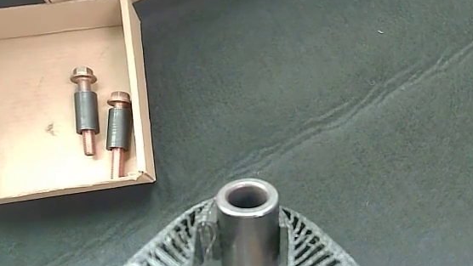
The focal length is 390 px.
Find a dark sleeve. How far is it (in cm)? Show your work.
Location: (247, 240)
Edge pixels: (219, 241), (279, 239)
Apparent size = √((279 - 219)² + (241 - 239)²) = 60 px
Actual size ≈ 1.9 cm
Depth = focal length × actual size / apparent size = 390 × 1.9 / 60 = 12.3 cm
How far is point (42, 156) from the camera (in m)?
0.321
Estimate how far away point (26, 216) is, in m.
0.314
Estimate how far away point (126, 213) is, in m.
0.317
